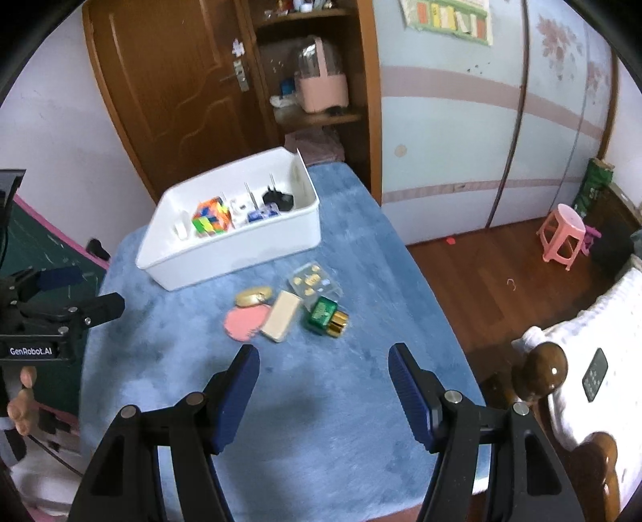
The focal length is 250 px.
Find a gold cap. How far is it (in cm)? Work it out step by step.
Pixel: (337, 323)
Endpoints: (331, 335), (343, 312)
Span in pixels = √((343 - 331)² + (335 - 312)²) = 26 px
Physical span ≈ 3.0 cm
Depth = focal length × physical span / span in pixels = 250 × 3.0 / 26 = 28.8 cm
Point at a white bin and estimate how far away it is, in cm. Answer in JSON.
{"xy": [177, 263], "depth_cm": 32.1}
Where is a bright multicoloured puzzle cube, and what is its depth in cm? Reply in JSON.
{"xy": [212, 218], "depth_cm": 39.5}
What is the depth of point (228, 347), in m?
0.298
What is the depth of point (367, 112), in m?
0.636
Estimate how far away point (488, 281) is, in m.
1.036
